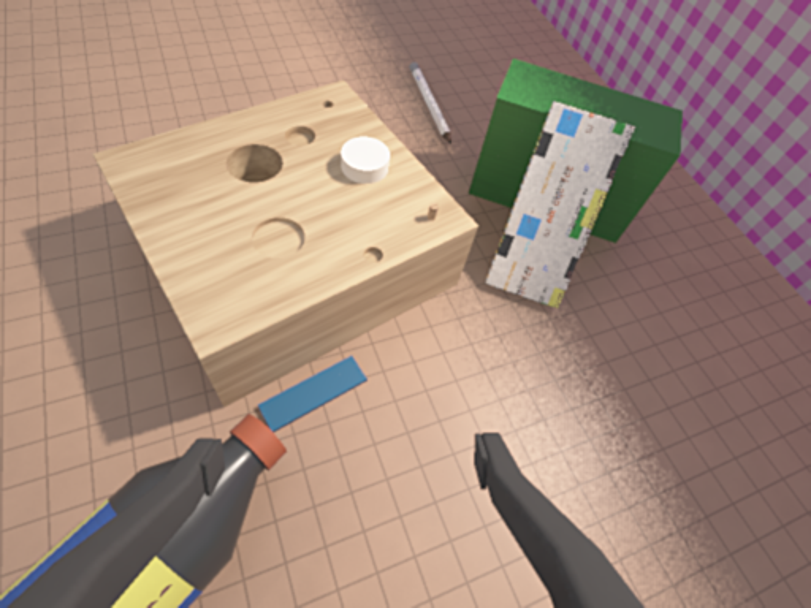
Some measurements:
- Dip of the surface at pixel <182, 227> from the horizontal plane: 0°
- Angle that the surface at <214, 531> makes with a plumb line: 36°
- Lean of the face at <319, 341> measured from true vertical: 0°
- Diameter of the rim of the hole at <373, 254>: 1.2 centimeters
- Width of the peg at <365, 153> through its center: 3.2 centimeters
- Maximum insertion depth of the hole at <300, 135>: 0.6 centimeters
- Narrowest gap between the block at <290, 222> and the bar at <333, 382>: 1.0 centimeters
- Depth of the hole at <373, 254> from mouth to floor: 0.5 centimeters
